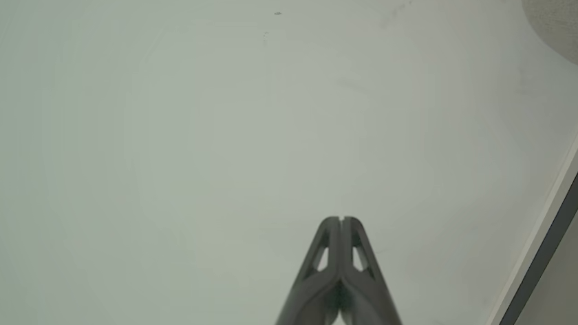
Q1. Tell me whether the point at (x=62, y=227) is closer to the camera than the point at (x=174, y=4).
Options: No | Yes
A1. No

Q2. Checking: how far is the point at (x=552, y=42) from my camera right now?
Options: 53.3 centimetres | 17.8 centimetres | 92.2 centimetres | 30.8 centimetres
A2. 30.8 centimetres

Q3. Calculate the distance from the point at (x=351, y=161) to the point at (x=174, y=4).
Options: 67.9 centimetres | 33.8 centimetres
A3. 33.8 centimetres

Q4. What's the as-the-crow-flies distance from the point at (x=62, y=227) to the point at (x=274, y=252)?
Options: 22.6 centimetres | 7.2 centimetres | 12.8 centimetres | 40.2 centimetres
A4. 40.2 centimetres

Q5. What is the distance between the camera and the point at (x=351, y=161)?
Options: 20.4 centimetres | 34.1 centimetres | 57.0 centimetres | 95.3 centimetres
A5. 57.0 centimetres

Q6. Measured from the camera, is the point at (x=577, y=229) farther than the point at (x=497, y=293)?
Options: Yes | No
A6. No

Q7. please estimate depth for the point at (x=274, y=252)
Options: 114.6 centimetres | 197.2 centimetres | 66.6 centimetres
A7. 66.6 centimetres

